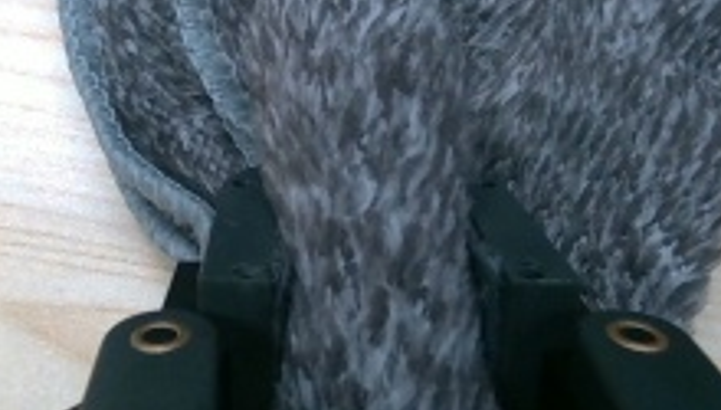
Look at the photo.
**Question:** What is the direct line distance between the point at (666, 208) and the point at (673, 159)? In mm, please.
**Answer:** 9 mm.

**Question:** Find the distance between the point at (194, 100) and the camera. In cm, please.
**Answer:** 10.9 cm.

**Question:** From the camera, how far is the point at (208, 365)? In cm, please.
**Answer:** 6.7 cm.

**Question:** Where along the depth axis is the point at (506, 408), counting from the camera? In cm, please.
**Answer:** 8.0 cm.

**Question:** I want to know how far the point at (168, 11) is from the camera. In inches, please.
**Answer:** 4.5 in.

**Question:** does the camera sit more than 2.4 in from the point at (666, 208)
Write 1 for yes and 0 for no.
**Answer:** 1

